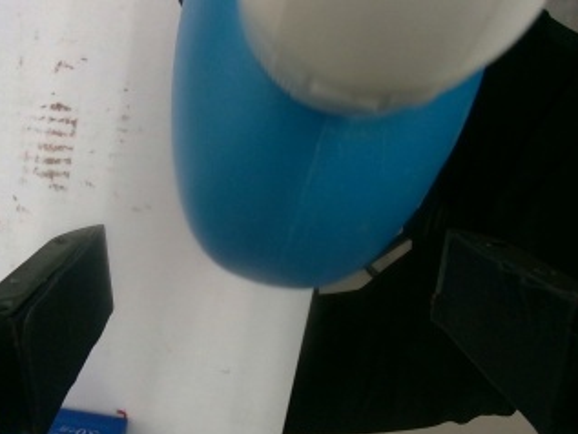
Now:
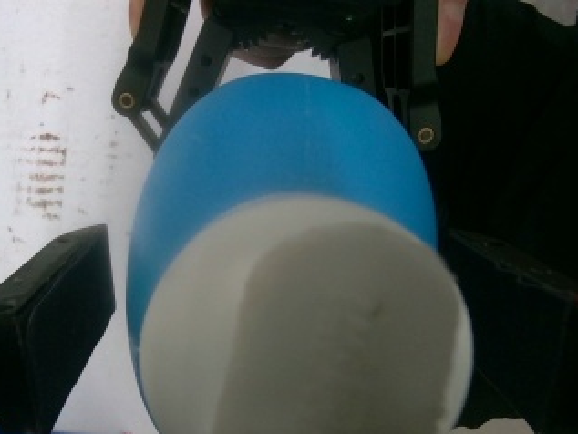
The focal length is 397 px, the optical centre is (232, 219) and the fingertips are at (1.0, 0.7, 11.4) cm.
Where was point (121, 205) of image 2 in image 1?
[129, 180]
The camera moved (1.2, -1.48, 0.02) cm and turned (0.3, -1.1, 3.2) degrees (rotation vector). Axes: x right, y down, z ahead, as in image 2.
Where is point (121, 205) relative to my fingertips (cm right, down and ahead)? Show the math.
Match in image 1: (129, 180)
Lens distortion: small
Without the rotation = (129, 180) rotated by (-0.3, 1.1, -3.2) degrees = (135, 188)
Disparity in y = 188 − 205 = -17 px
Pixels from centre = 188 − 219 = -31 px
Depth = (focal length × move down − pixels from centre × move ahead) ÷ disparity = (397 × (-1.48) − (-31) × 0.02) ÷ (-17) = (-587.56 − (-0.62)) ÷ (-17) = -586.94 ÷ (-17) = 34.5 cm
Right of the camera = (x − centre x) × depth ÷ focal length = (121 − 232) × 34.5 ÷ 397 = -9.6 cm
Down from the camera = (y − centre y) × depth ÷ focal length = (205 − 219) × 34.5 ÷ 397 = -1.2 cm
Offset = (right, down, depth) − fingertips = (-9.6, -1.2, 34.5) − (1.0, 0.7, 11.4) = (-10.6, -1.9, 23.1) cm
Would the fingertips close on that exact spot? no
